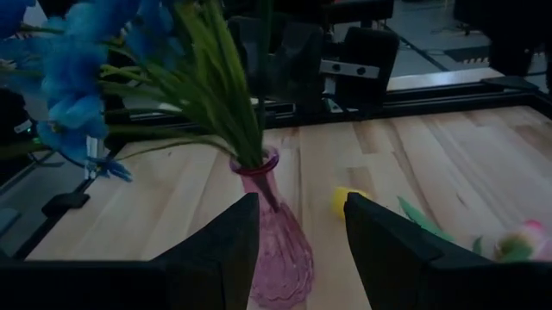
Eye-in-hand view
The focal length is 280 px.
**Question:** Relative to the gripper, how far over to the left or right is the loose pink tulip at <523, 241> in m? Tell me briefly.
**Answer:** 0.208 metres to the right, more or less.

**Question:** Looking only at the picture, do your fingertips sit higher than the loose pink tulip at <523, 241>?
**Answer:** Yes.

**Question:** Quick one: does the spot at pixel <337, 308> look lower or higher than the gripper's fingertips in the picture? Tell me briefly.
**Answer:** The spot at pixel <337, 308> is lower in the picture.

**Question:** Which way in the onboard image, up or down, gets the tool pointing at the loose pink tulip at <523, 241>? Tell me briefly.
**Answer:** Shift down.

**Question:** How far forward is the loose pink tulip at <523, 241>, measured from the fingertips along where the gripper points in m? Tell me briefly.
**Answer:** 0.109 metres from the fingertips.

